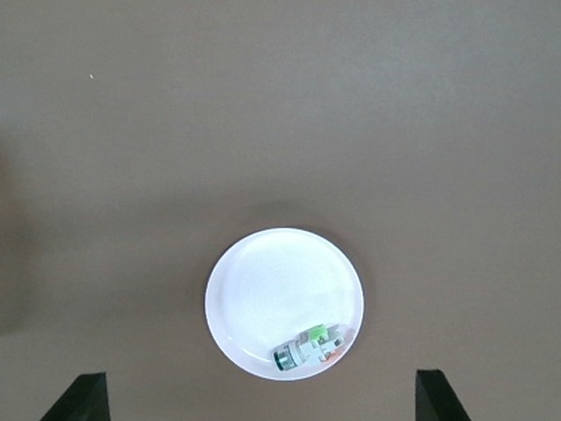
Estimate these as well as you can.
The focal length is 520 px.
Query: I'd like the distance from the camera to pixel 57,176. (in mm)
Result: 617 mm
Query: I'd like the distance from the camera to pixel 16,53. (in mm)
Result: 596 mm
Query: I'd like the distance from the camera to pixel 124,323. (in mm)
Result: 642 mm
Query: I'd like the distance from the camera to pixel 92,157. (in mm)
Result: 612 mm
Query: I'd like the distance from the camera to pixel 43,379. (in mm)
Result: 658 mm
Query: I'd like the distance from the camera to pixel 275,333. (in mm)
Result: 631 mm
